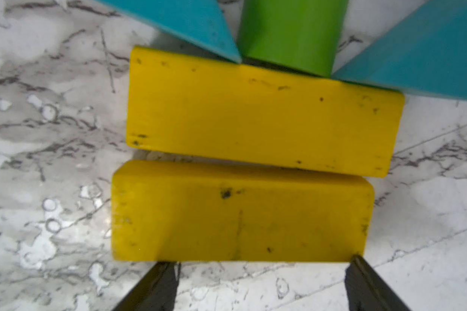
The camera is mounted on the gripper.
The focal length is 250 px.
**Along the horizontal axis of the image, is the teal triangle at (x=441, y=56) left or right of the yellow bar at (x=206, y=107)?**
Right

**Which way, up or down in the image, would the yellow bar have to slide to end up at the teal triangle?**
Up

